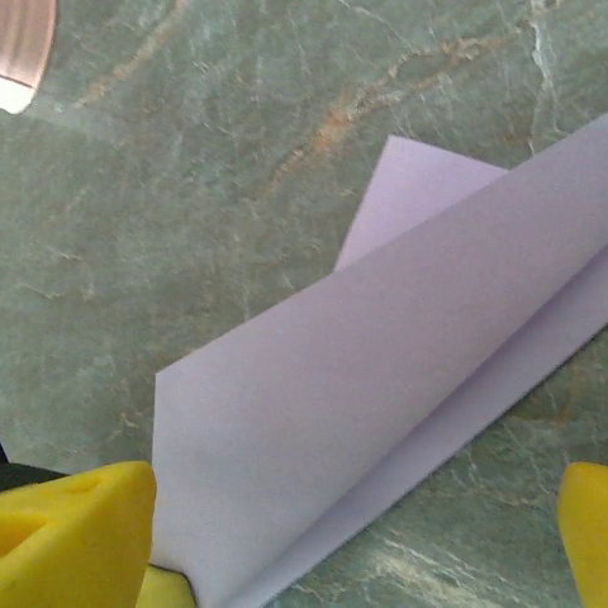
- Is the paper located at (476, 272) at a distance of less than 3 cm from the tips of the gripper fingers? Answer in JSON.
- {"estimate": false}
